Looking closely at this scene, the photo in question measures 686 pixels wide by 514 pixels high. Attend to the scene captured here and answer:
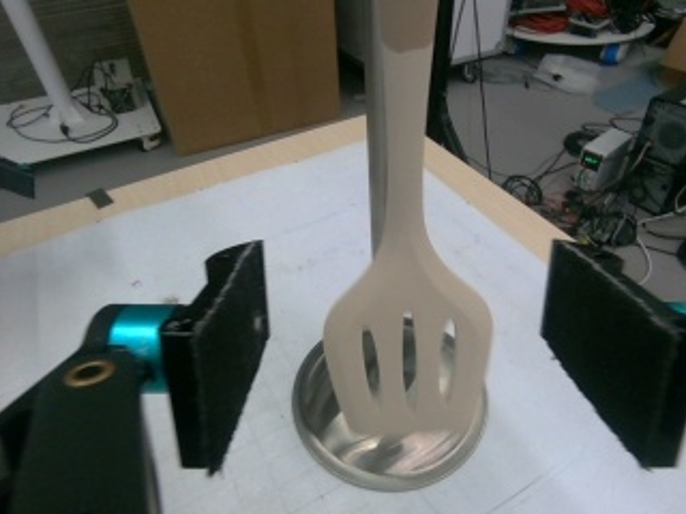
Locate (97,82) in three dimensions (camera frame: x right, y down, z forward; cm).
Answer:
(-108.4, -77.4, 208.3)

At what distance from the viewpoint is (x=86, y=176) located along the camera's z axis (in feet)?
6.20

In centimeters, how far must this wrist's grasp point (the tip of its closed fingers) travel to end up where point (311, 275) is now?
35.1

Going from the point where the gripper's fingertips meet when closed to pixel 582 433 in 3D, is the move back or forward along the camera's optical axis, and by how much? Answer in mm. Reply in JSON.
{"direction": "forward", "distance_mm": 210}

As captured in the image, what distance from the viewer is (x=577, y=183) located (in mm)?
1582

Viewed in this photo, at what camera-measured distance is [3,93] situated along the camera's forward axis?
2.30m

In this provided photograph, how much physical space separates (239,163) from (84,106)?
1897 mm

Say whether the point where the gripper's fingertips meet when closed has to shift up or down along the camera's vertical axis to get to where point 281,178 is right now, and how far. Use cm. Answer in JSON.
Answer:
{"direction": "up", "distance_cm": 10.6}

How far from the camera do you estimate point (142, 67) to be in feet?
7.50

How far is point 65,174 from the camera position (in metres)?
1.91

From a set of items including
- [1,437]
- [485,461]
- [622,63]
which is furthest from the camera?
[622,63]

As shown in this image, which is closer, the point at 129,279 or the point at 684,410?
the point at 684,410

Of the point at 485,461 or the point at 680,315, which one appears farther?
the point at 485,461

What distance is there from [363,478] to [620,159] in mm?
1607

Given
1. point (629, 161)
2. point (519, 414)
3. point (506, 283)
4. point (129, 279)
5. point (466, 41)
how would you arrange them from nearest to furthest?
point (519, 414) < point (506, 283) < point (129, 279) < point (629, 161) < point (466, 41)

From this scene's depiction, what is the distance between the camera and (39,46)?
6.085 feet

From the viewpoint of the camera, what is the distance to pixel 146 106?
6.917 feet

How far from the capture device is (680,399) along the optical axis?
65 mm

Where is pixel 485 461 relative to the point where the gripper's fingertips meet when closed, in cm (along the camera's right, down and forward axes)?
(8.5, 13.3, 20.1)

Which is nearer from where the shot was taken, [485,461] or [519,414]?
[485,461]

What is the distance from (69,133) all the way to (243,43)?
2.726 feet

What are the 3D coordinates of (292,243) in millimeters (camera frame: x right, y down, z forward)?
(-53, -15, 500)

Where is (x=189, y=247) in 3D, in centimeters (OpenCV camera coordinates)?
(-16.4, -1.0, 50.5)

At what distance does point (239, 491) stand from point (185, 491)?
0.120ft

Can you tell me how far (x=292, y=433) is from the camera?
13.32 inches

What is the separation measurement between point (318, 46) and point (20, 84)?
5.020 feet

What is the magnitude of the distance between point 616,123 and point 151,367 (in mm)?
2301
